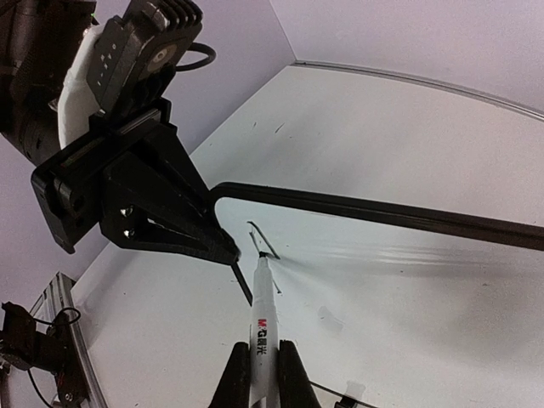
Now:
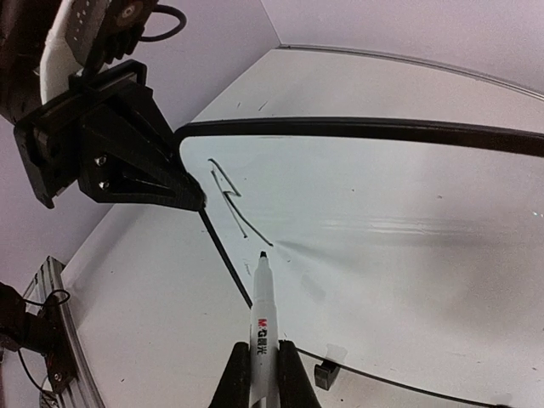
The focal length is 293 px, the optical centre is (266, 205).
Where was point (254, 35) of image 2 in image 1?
[270, 51]
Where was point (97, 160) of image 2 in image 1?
[123, 211]
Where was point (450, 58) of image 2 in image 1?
[470, 82]
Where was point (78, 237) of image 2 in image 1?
[89, 254]
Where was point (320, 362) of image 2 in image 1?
[340, 399]
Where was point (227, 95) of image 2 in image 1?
[242, 113]
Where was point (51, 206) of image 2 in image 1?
[72, 251]
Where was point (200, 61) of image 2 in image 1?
[215, 77]
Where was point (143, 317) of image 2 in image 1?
[157, 343]
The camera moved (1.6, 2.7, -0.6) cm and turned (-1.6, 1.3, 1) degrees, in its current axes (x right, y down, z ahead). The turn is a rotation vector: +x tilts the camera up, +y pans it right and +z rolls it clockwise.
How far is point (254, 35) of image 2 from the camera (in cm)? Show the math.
In image 1: (270, 51)
Lens distortion: too large to triangulate
Depth by eye ≈ 62.2 cm
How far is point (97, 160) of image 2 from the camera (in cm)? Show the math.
In image 1: (123, 211)
Lens distortion: too large to triangulate
Depth by eye ≈ 14.4 cm
